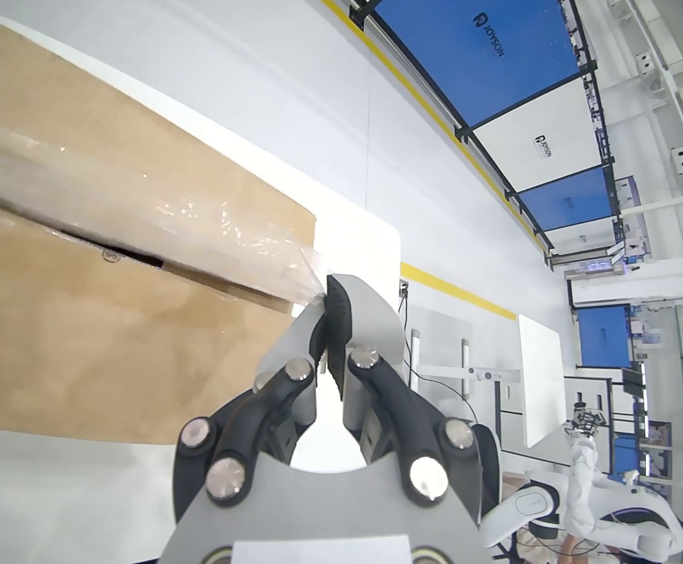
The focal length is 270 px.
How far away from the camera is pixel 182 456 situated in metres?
0.063

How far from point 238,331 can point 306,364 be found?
140mm

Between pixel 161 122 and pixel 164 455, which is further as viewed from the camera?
pixel 164 455

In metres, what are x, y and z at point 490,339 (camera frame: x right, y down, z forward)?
(1.390, 0.586, 2.557)

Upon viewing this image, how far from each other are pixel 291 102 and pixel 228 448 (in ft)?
5.147

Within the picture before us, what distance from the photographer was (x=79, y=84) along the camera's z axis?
0.173m

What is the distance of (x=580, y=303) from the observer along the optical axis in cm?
501.5

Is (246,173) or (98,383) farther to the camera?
(246,173)

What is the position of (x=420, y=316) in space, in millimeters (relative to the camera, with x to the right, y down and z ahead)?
(502, 265, 1794)

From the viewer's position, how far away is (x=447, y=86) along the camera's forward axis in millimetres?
2291

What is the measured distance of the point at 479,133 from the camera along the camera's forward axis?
2.764m

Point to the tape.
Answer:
(155, 203)

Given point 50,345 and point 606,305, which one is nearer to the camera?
point 50,345

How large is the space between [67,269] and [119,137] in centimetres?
10.4

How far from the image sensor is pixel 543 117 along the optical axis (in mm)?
2469

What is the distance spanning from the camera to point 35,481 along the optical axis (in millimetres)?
231

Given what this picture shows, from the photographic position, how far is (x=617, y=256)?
434.1 cm

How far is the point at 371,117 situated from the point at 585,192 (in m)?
3.360
